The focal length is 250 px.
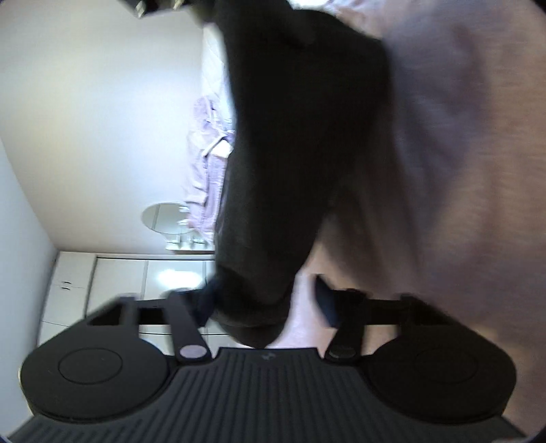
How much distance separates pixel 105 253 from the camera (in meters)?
2.318

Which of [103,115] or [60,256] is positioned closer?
[103,115]

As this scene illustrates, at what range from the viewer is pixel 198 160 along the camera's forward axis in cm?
110.5

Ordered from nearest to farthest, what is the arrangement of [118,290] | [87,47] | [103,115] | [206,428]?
[206,428], [87,47], [103,115], [118,290]

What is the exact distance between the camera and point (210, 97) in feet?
4.069

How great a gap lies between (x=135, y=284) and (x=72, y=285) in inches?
29.90

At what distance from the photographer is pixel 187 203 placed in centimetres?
148.9

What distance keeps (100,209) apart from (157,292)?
926 millimetres

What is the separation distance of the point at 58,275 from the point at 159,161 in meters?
1.784

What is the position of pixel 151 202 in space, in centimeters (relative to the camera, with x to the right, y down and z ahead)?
(-100.9, -17.0, 198.0)

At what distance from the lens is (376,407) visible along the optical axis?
4.1cm

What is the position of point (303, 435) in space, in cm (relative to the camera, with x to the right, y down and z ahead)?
(0.6, 4.1, 3.6)

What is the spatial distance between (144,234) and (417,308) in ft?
8.174

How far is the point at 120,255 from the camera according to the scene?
234.1 cm

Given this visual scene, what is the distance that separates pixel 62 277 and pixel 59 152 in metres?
1.362

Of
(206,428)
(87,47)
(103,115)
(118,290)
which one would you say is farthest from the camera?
(118,290)

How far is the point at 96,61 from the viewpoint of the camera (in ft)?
3.552

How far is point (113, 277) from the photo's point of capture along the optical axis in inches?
84.16

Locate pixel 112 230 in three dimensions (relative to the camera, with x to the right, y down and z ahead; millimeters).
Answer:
(-1529, 81, 2124)

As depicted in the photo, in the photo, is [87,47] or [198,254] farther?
[198,254]

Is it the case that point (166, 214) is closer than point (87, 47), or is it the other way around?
point (87, 47)

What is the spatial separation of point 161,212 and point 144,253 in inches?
24.59

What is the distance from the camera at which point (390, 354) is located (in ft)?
0.186
